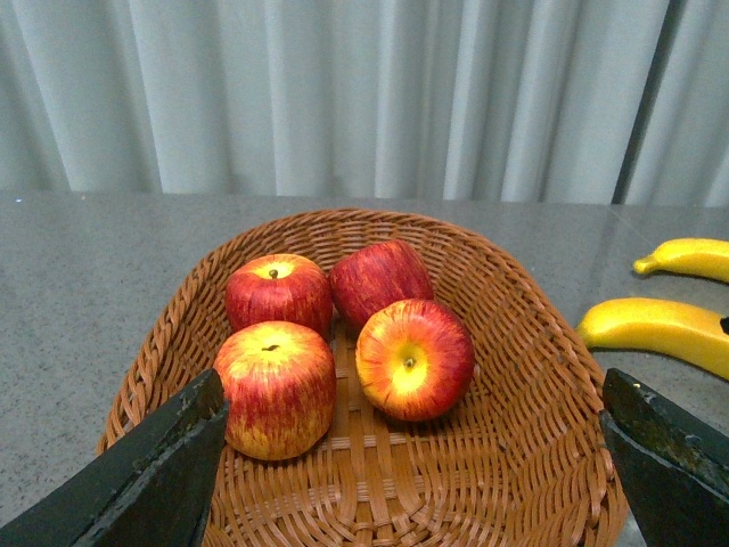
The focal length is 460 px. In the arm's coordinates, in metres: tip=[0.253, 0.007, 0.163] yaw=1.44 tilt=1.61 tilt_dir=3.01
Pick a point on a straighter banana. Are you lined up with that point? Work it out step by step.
Straighter banana: pixel (689, 333)
Going straight down, the gripper lands: below the picture
Gap right in the picture: about 0.234 m
Gap up in the picture: about 0.194 m
Picture right, in the arm's axes = (cos(yaw), sin(yaw)) = (cos(1.44), sin(1.44)) = (0.130, 0.991)
Picture up, in the arm's axes = (-sin(yaw), cos(yaw)) = (-0.991, 0.130)
Move = gap right * picture right + gap up * picture up = 0.234 * (0.130, 0.991) + 0.194 * (-0.991, 0.130) = (-0.162, 0.257) m
Goal = tip + move = (0.253, 0.007) + (-0.162, 0.257) = (0.091, 0.264) m
Distance to move = sqrt((-0.162)^2 + 0.257^2) = 0.304 m
Lined up (within 0.02 m)? 0.304 >= 0.02, so no
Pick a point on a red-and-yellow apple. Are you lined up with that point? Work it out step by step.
Red-and-yellow apple: pixel (277, 287)
Going straight down, the gripper lands: below the picture
Gap right in the picture: about -0.061 m
Gap up in the picture: about 0.171 m
Picture right, in the arm's axes = (cos(yaw), sin(yaw)) = (cos(1.44), sin(1.44)) = (0.130, 0.991)
Picture up, in the arm's axes = (-sin(yaw), cos(yaw)) = (-0.991, 0.130)
Move = gap right * picture right + gap up * picture up = -0.061 * (0.130, 0.991) + 0.171 * (-0.991, 0.130) = (-0.177, -0.038) m
Goal = tip + move = (0.253, 0.007) + (-0.177, -0.038) = (0.076, -0.031) m
Distance to move = sqrt((-0.177)^2 + (-0.038)^2) = 0.181 m
Lined up (within 0.02 m)? 0.181 >= 0.02, so no
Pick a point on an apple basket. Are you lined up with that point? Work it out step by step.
Apple basket: pixel (513, 470)
Going straight down, the gripper lands: below the picture
Gap right in the picture: about 0.075 m
Gap up in the picture: about 0.089 m
Picture right, in the arm's axes = (cos(yaw), sin(yaw)) = (cos(1.44), sin(1.44)) = (0.130, 0.991)
Picture up, in the arm's axes = (-sin(yaw), cos(yaw)) = (-0.991, 0.130)
Move = gap right * picture right + gap up * picture up = 0.075 * (0.130, 0.991) + 0.089 * (-0.991, 0.130) = (-0.078, 0.086) m
Goal = tip + move = (0.253, 0.007) + (-0.078, 0.086) = (0.175, 0.093) m
Distance to move = sqrt((-0.078)^2 + 0.086^2) = 0.116 m
Lined up (within 0.02 m)? 0.116 >= 0.02, so no
